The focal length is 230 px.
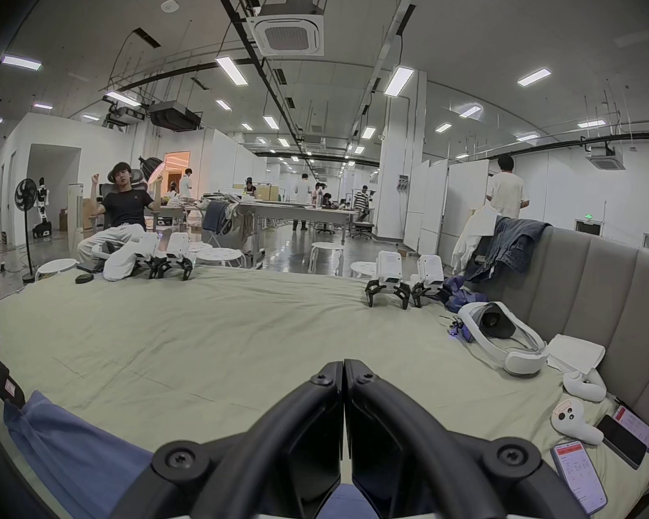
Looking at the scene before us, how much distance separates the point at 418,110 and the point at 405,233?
348.5 centimetres

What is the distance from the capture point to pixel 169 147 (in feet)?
19.39

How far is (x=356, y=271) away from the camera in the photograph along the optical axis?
1342 mm

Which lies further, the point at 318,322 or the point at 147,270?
the point at 147,270

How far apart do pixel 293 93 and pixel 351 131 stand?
2.32 meters

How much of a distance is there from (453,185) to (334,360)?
384.0 cm

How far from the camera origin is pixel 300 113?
7053 millimetres

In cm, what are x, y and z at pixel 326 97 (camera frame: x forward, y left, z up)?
(627.9, 4.7, 512.9)

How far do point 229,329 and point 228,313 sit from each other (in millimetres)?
94

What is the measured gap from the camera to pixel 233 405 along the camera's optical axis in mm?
313

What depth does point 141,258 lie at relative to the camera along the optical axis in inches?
32.24

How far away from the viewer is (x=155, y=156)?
5.91 m

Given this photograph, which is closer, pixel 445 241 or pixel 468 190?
pixel 468 190

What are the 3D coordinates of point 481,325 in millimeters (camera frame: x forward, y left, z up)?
(572, -462, -200)

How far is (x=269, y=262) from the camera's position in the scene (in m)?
3.35

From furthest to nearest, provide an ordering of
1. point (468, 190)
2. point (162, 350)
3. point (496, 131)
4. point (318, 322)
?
point (496, 131) > point (468, 190) > point (318, 322) > point (162, 350)

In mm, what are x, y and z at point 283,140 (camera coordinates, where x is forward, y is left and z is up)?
(7160, 1426, 3952)

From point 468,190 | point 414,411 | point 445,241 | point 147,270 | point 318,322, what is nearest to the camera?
point 414,411

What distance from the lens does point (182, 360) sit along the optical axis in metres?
0.39

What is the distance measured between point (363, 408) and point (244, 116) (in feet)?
28.41

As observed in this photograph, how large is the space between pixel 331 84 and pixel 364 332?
24.609ft

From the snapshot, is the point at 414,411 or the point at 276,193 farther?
the point at 276,193

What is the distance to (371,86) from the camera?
15.984ft
